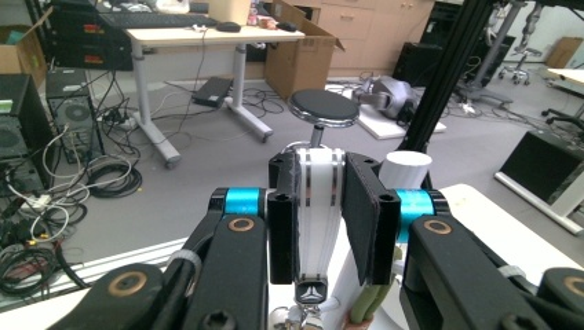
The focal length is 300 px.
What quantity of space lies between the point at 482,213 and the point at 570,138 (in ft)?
10.12

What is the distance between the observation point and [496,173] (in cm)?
190.1

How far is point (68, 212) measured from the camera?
1.16m

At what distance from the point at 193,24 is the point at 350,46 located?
6.622 feet

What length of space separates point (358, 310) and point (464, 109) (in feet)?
10.44

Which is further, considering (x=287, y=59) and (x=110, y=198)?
(x=287, y=59)

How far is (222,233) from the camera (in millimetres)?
68

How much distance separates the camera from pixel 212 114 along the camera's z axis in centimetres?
198.4

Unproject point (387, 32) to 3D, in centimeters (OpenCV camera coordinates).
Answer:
(98.0, -133.3, 300.1)

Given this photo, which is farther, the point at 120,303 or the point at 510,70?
the point at 510,70

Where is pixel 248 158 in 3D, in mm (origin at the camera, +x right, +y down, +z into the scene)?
(-232, -28, 1647)

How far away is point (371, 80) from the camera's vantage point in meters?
2.67

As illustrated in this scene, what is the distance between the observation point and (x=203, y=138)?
5.718 ft

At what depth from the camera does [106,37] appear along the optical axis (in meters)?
2.11

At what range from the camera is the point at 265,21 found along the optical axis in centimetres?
145.9

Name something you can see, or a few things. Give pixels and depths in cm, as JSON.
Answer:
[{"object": "keychain strap", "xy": [316, 233], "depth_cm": 11.0}, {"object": "post", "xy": [405, 168], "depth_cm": 13.6}]

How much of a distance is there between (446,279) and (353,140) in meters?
2.01

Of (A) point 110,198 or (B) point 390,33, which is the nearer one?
(A) point 110,198
